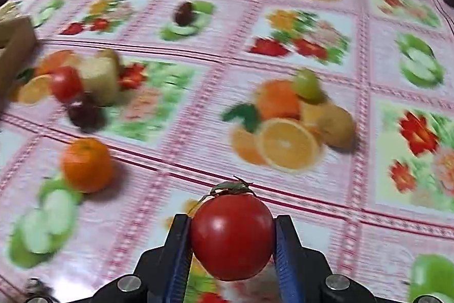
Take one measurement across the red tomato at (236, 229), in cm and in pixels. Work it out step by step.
Physical size ≈ 3.2 cm
Endpoints: (197, 259), (266, 207)
Size in pixels = √((266 - 197)² + (259 - 207)²) = 86 px
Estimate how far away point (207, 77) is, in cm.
26.5
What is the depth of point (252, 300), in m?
0.148
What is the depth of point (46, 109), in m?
0.253
